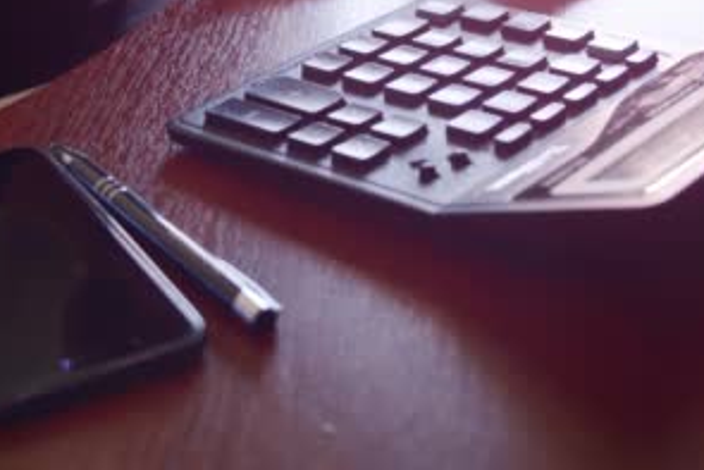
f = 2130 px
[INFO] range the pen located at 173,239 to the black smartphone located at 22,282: 1.8in
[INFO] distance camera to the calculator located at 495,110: 25.9in
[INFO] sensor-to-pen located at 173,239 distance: 24.4in
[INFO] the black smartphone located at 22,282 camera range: 23.7in
